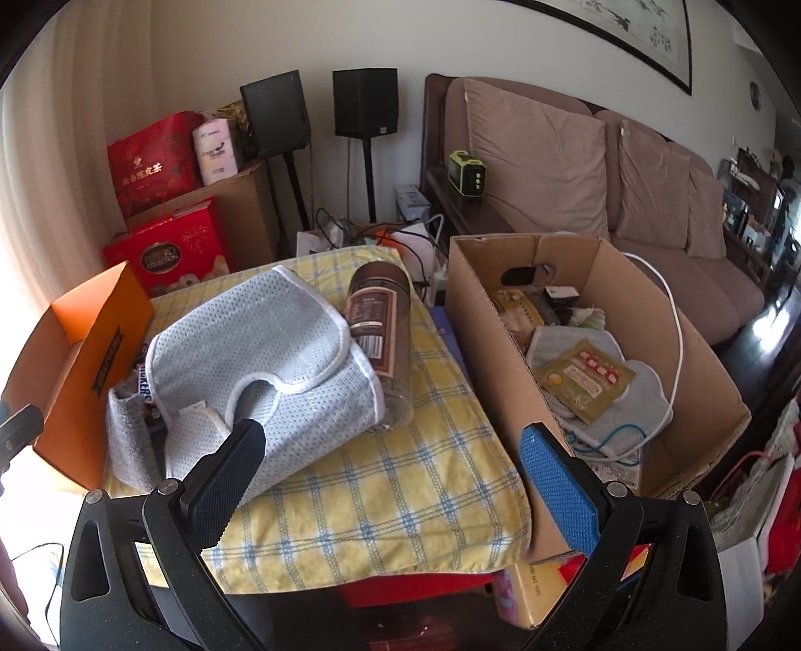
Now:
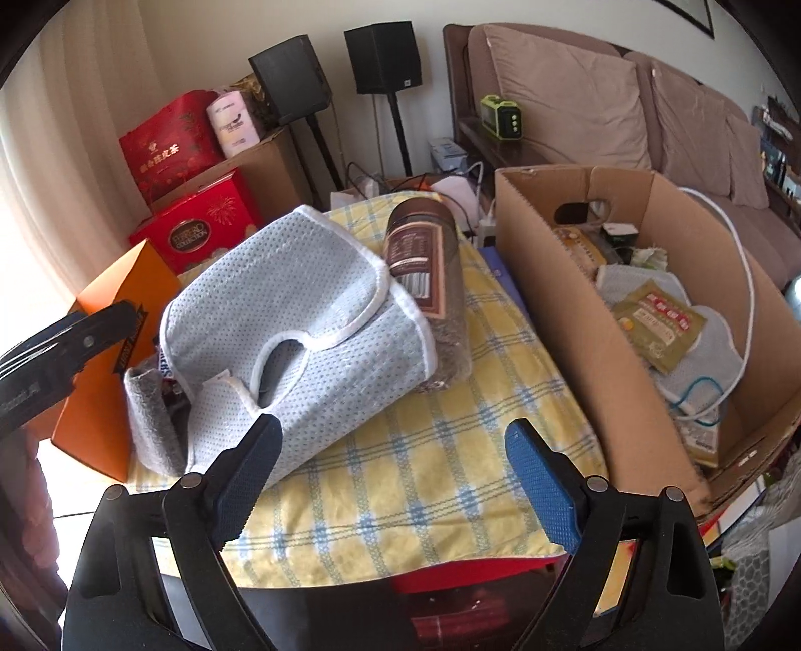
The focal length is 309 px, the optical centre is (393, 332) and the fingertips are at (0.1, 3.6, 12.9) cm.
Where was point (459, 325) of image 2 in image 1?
[405, 381]
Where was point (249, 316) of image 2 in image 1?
[227, 356]
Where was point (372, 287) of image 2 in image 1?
[336, 345]
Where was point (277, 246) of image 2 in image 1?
[256, 299]
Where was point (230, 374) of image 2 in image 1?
[206, 405]
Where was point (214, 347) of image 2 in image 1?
[194, 380]
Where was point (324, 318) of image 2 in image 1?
[292, 365]
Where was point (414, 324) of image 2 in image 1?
[368, 381]
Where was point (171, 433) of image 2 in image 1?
[151, 453]
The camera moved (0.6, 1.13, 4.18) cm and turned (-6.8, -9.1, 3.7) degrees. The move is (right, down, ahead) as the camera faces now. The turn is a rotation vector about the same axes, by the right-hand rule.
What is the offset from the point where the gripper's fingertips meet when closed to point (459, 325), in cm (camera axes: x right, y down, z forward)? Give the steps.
In image 1: (405, 381)
Lens distortion: small
Without the rotation = (405, 381) rotated by (6.8, 9.1, -3.7) degrees = (456, 342)
Parallax in y = 342 − 325 = 17 px
Pixels from centre = 342 − 332 = 10 px
Depth = (focal length × move down − pixels from centre × move ahead) ÷ parallax = (309 × 1.13 − 10 × 4.18) ÷ 17 = (349.17 − 41.8) ÷ 17 = 307.37 ÷ 17 = 18.1 cm
Right of the camera = (x − centre x) × depth ÷ focal length = (459 − 393) × 18.1 ÷ 309 = 3.9 cm
Down from the camera = (y − centre y) × depth ÷ focal length = (325 − 332) × 18.1 ÷ 309 = -0.4 cm
Offset = (right, down, depth) − fingertips = (3.9, -0.4, 18.1) − (0.1, 3.6, 12.9) = (3.8, -4.0, 5.2) cm
Between the fingers? no
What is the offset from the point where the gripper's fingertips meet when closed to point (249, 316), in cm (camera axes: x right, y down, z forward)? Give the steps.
In image 1: (227, 356)
Lens distortion: too large to triangulate
Estimated depth ≈ 20.8 cm
Right of the camera ≈ -10.5 cm
Down from the camera ≈ -1.2 cm
Offset = (right, down, depth) − fingertips = (-10.5, -1.2, 20.8) − (0.1, 3.6, 12.9) = (-10.6, -4.8, 7.9) cm
Between the fingers? no
